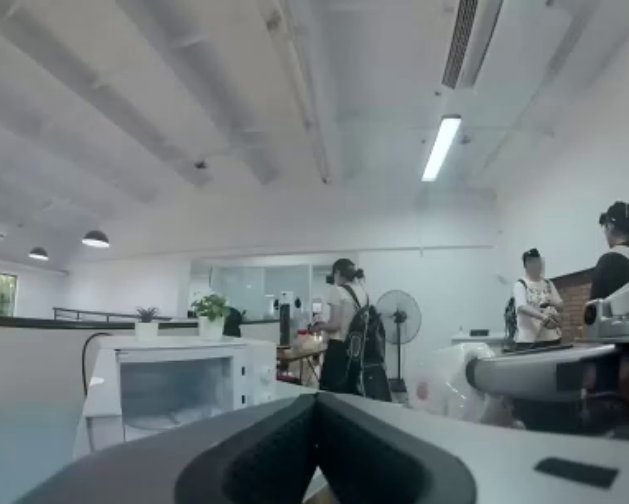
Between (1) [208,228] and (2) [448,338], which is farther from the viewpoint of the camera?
(1) [208,228]

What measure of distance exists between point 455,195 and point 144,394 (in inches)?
184.14

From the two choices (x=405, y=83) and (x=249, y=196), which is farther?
(x=249, y=196)

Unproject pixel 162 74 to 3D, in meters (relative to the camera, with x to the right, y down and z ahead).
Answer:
(-1.691, -2.018, 2.209)

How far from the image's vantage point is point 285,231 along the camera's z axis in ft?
13.868

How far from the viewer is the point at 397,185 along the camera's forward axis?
4128mm

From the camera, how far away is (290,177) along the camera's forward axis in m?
4.355

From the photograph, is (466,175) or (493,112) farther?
(466,175)

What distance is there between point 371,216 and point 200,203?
3217mm

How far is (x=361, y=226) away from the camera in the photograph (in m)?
4.049

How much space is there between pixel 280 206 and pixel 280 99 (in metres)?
1.917

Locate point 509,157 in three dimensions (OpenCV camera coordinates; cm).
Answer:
(293.9, -146.2, 309.8)

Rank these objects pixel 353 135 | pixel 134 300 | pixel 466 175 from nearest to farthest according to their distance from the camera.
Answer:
pixel 353 135 < pixel 466 175 < pixel 134 300

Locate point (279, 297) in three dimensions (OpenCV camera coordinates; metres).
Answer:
(-0.666, 0.854, 4.583)

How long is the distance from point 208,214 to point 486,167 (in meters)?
4.918

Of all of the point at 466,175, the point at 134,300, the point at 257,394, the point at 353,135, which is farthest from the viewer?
the point at 134,300

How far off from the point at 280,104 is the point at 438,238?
10.069 feet

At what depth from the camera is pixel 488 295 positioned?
3.469 m

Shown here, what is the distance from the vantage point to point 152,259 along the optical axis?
4.396 meters

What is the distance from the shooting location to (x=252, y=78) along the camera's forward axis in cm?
243.0

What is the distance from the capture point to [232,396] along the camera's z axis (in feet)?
1.897

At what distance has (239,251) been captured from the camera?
4.259 m

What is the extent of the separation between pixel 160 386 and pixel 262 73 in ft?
9.688
